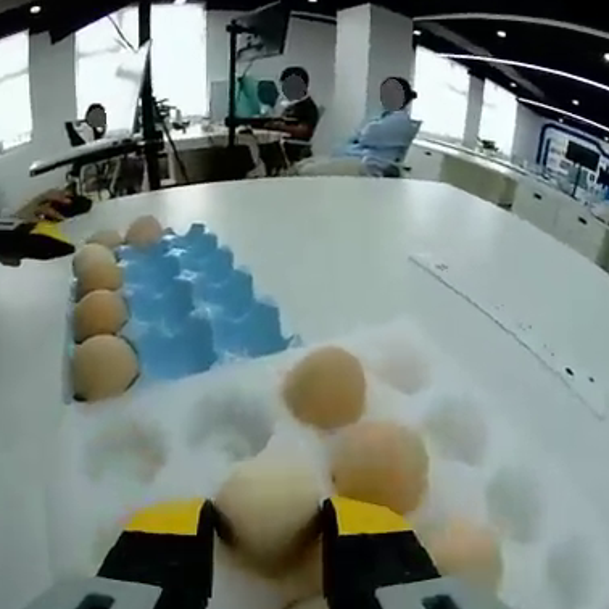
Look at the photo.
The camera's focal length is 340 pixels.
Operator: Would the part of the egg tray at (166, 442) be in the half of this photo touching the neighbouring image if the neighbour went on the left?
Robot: yes
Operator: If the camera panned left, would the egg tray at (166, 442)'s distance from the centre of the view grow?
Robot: no
